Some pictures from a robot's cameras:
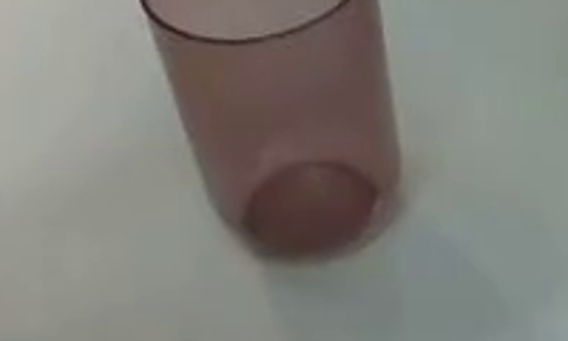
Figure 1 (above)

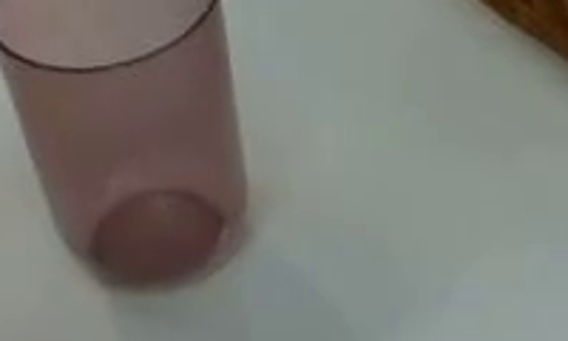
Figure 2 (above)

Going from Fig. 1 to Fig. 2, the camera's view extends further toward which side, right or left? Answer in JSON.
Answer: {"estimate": "right"}
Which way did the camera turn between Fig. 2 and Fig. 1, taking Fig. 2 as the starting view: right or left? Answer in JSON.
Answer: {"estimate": "left"}
